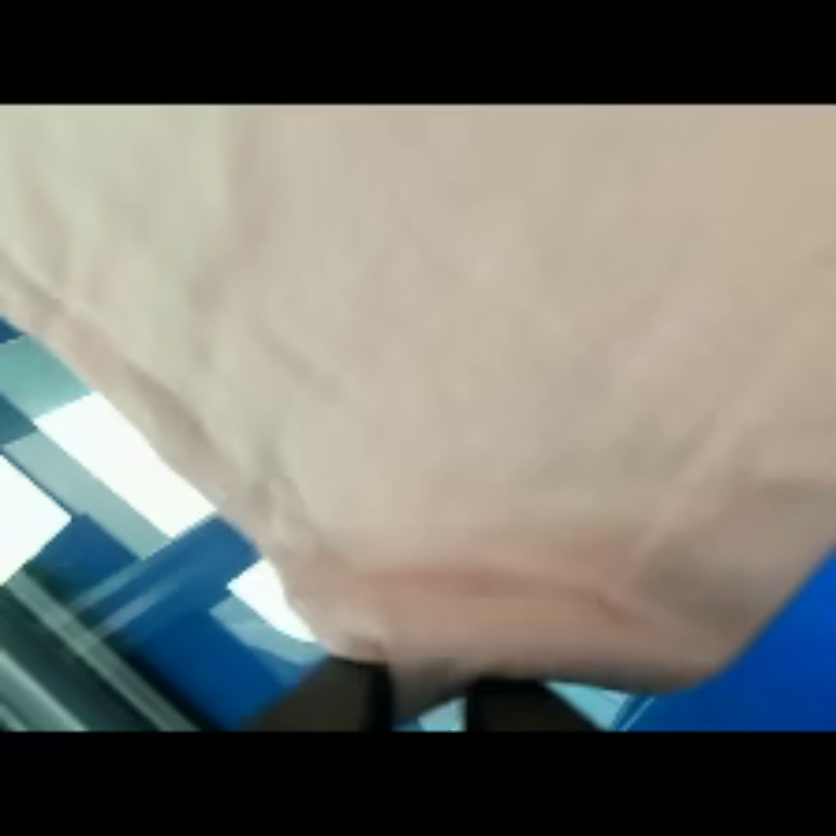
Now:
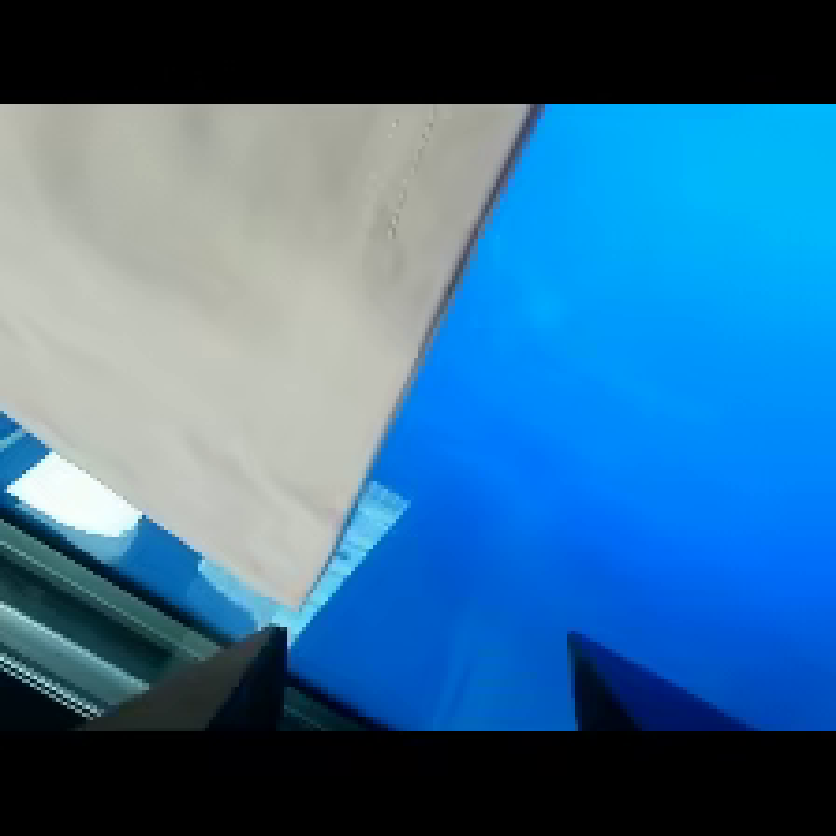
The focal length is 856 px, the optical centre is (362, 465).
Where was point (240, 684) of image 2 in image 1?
on the gripper
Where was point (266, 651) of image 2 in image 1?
on the gripper
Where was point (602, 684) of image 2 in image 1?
on the gripper
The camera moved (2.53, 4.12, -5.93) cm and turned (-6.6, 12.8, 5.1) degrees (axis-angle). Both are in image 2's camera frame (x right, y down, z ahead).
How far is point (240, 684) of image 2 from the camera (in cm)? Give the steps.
Match in image 1: it moves with the camera, so can't triangulate
Depth by eye: about 13.4 cm
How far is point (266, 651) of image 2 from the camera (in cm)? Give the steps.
Match in image 1: it moves with the camera, so can't triangulate
Depth by eye: about 14.9 cm
